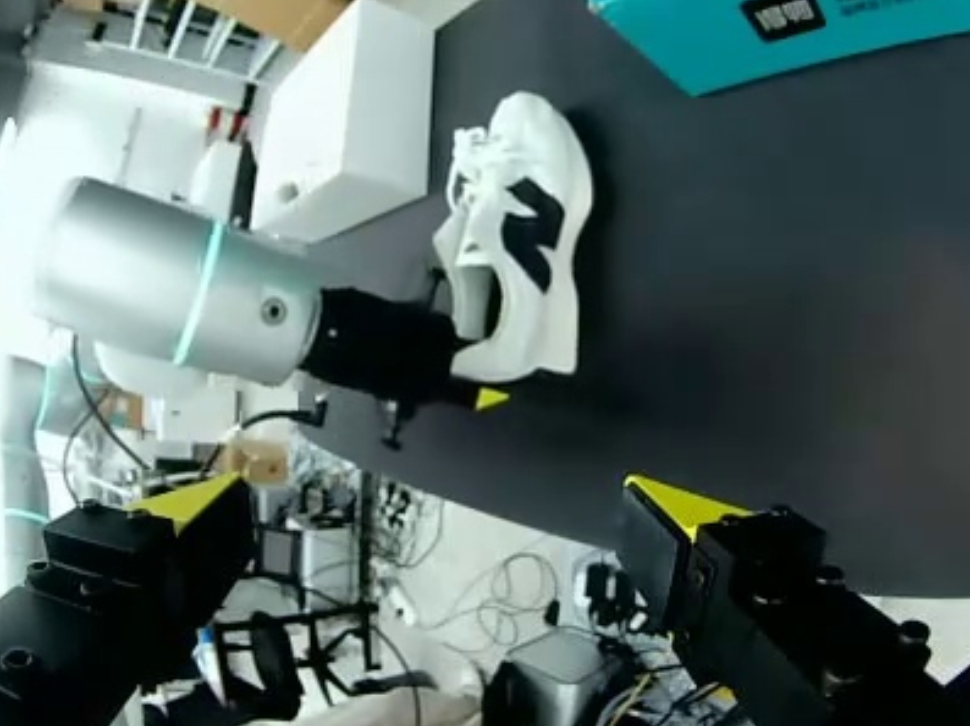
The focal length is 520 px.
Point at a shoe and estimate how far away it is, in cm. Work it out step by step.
Pixel: (519, 189)
Endpoints: (439, 230), (575, 244)
Size in the image = √((575 - 439)² + (244 - 230)²) = 137 px
Actual size ≈ 12.6 cm
Depth = focal length · actual size / size in the image = 520 · 12.6 / 137 = 47.8 cm
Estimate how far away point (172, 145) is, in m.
4.733
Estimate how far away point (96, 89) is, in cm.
417.9
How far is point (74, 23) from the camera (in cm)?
384.5
